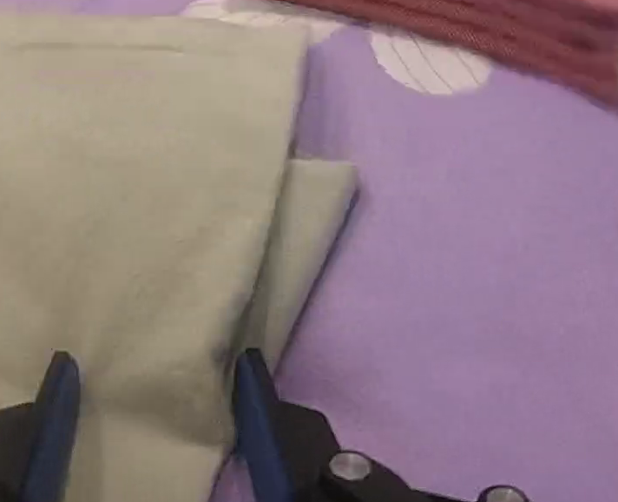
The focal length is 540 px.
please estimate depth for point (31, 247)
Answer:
12.2 centimetres
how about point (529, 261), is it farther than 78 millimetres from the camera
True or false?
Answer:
True
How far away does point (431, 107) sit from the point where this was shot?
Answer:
15.9 centimetres
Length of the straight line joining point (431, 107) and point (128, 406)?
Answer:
12.1 centimetres
